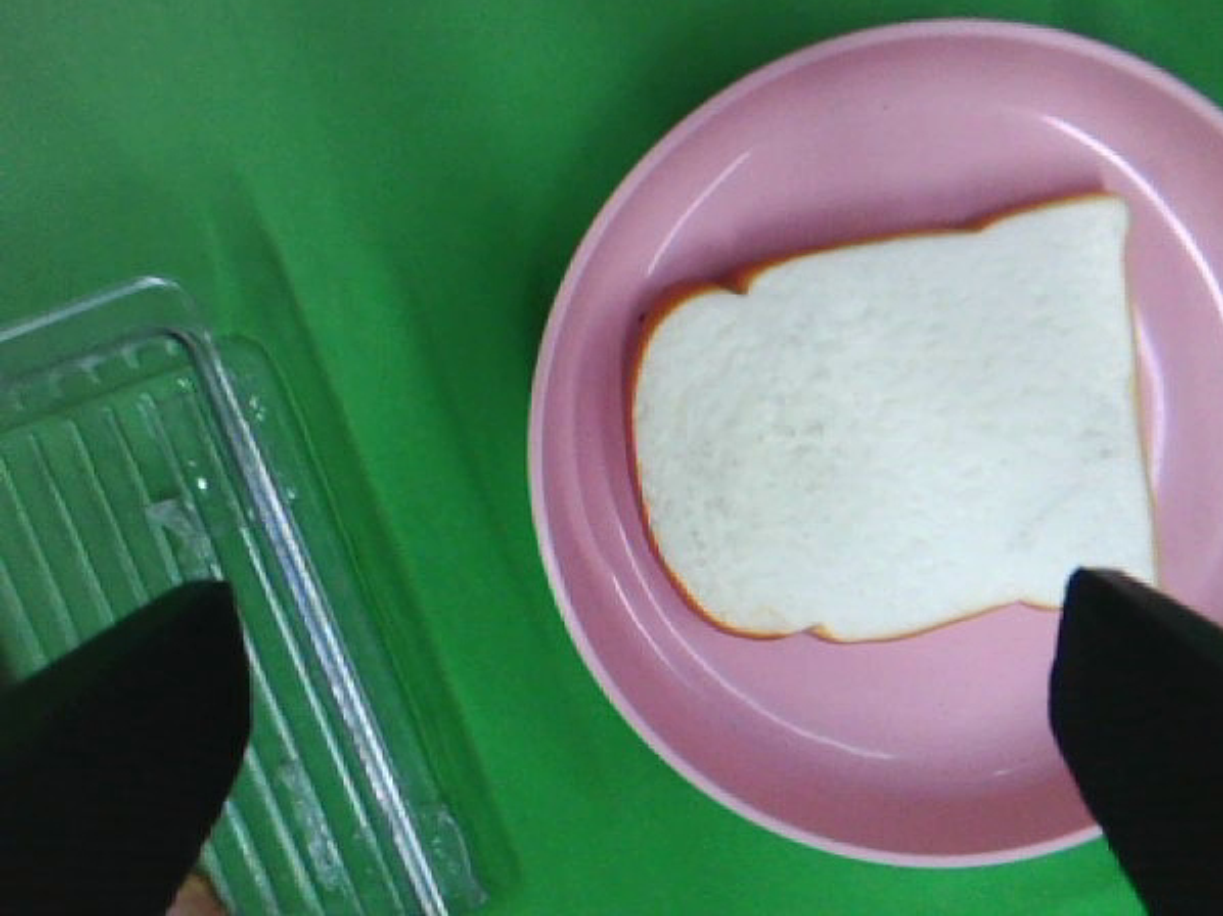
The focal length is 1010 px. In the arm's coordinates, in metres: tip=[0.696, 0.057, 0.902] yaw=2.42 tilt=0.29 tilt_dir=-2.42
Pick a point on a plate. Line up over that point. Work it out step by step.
Plate: pixel (902, 751)
Spot straight below the gripper: (618, 456)
Error right in the picture ~ 0.080 m
Error up in the picture ~ -0.082 m
Picture right, in the arm's axes = (cos(yaw), sin(yaw)) = (cos(2.42), sin(2.42)) = (-0.751, 0.661)
Picture up, in the arm's axes = (-sin(yaw), cos(yaw)) = (-0.661, -0.751)
Move = error right * picture right + error up * picture up = 0.080 * (-0.751, 0.661) + (-0.082) * (-0.661, -0.751) = (-0.006, 0.114) m
New position = tip + move = (0.696, 0.057) + (-0.006, 0.114) = (0.690, 0.171) m
Length of the move = sqrt((-0.006)**2 + 0.114**2) = 0.114 m
Lined up before the move (within 0.02 m)? 0.114 >= 0.02, so no
